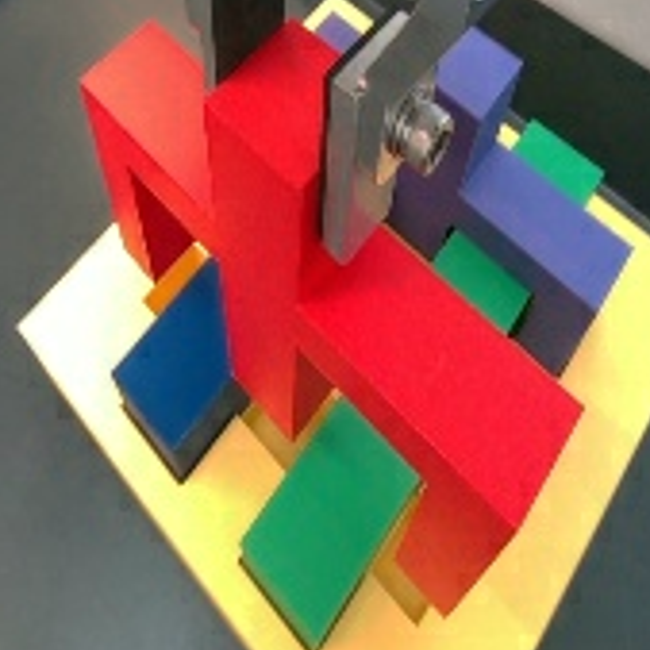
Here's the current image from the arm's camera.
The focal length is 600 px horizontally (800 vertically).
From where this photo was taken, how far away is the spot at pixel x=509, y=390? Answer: about 151 mm
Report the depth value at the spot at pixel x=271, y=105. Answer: about 137 mm
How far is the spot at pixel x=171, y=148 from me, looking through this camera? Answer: about 176 mm
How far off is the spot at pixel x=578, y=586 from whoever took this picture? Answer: about 298 mm
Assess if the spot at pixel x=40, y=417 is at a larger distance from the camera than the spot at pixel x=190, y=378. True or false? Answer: true
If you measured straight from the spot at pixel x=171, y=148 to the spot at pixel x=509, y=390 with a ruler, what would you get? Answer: about 107 mm
